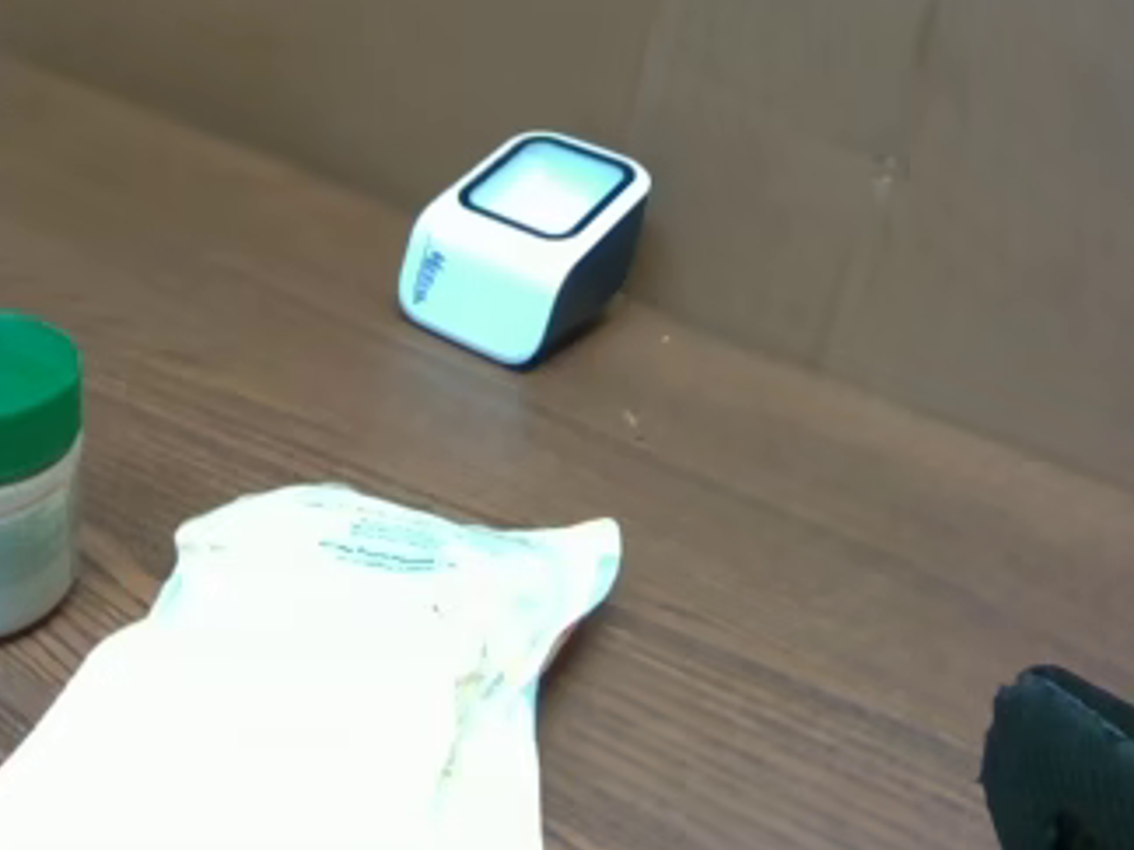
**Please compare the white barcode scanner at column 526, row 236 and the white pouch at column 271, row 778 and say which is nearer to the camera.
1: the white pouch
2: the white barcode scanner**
1

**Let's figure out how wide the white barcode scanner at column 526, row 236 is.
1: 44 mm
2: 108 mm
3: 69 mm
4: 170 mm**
2

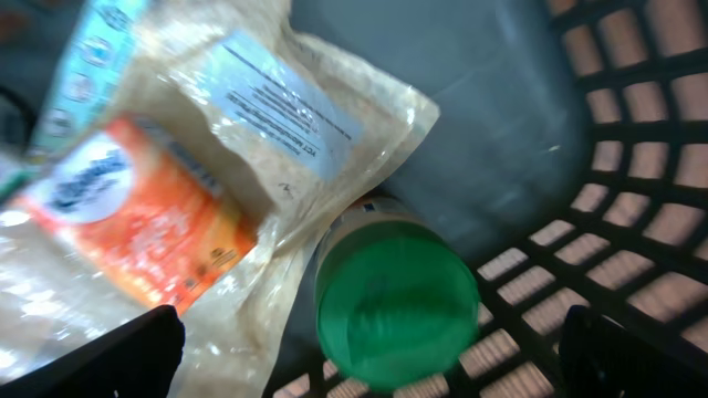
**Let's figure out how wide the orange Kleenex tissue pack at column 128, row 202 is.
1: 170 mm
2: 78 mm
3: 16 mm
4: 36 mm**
2

